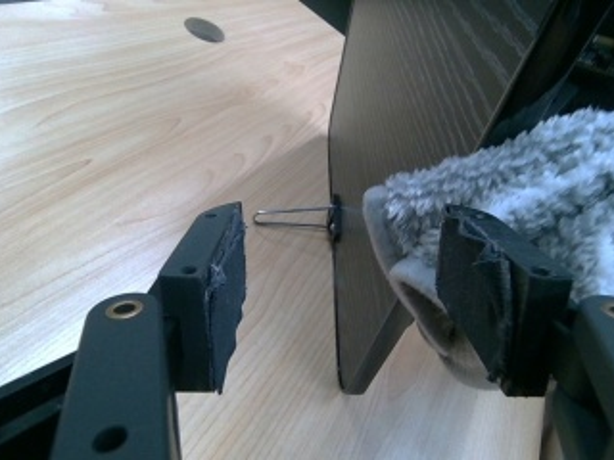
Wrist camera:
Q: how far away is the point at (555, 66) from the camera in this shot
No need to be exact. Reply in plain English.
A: The picture puts the point at (555, 66) at a depth of 12 centimetres.
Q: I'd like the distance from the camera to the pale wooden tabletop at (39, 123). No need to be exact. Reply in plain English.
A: Looking through the camera, the pale wooden tabletop at (39, 123) is about 31 centimetres away.
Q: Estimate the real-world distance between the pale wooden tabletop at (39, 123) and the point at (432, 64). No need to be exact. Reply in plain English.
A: The pale wooden tabletop at (39, 123) and the point at (432, 64) sit about 29 centimetres from each other.
